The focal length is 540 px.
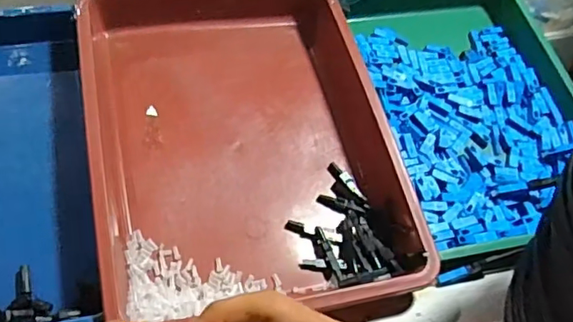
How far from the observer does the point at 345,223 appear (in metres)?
0.50

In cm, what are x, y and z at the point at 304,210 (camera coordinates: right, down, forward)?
(1.5, 4.5, 50.3)

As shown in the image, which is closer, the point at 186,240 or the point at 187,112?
the point at 186,240

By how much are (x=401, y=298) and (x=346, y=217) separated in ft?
0.28

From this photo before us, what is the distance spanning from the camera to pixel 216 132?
0.53 meters

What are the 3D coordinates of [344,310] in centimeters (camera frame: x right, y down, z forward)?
(4.6, 12.6, 46.5)

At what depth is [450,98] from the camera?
0.59 metres

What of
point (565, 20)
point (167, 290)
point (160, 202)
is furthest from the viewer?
point (565, 20)

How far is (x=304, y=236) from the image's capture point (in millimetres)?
490

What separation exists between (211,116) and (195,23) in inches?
4.83

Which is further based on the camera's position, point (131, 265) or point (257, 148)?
point (257, 148)

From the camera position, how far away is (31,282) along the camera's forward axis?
42.4cm

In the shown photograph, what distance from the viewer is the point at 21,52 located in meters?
0.52

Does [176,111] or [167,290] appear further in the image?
[176,111]

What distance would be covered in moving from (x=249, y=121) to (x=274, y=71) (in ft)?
0.23

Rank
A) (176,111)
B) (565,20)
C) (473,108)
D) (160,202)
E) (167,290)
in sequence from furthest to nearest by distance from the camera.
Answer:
(565,20), (473,108), (176,111), (160,202), (167,290)

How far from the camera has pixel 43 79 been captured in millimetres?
507

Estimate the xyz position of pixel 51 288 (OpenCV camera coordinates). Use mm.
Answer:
(-190, 103, 425)

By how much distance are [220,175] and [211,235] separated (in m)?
0.06

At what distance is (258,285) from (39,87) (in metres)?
0.28

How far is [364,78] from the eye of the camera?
531 mm

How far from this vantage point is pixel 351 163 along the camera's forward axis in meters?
0.54

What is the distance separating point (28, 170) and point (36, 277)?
98 mm
